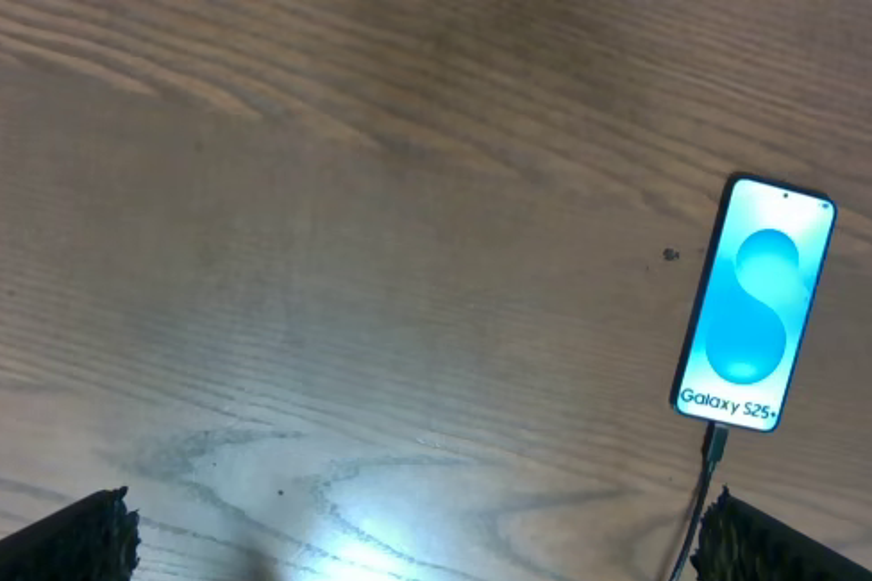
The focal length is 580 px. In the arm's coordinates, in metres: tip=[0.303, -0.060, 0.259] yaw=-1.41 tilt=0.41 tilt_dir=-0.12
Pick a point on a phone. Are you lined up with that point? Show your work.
Phone: at (771, 233)
Where the gripper would land: (367, 349)
Error right in the picture ≈ 0.259 m
Error up in the picture ≈ 0.077 m
Picture right, in the arm's axes = (cos(yaw), sin(yaw)) = (cos(-1.41), sin(-1.41)) = (0.160, -0.987)
Picture up, in the arm's axes = (-sin(yaw), cos(yaw)) = (0.987, 0.160)
Move = error right × picture right + error up × picture up = 0.259 × (0.160, -0.987) + 0.077 × (0.987, 0.160) = (0.117, -0.243) m
Goal = tip + move = (0.303, -0.060) + (0.117, -0.243) = (0.420, -0.303) m
Distance to move = √(0.117² + (-0.243)²) = 0.270 m
Lined up (within 0.02 m)? 0.270 ≥ 0.02, so no
